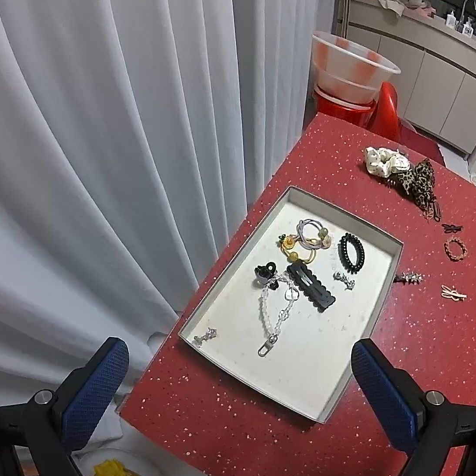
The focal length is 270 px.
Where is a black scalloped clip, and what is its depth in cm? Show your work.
Position in the image: (310, 286)
Endpoints: (291, 264), (329, 306)
Span in pixels = sqrt((329 - 291)^2 + (306 - 264)^2) = 57 px
Real span ≈ 8.0 cm
Distance from the camera = focal length * real span / span in pixels = 270 * 8.0 / 57 = 37.9 cm
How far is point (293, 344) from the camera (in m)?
0.335
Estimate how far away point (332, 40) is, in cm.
99.8
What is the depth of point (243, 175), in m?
0.743
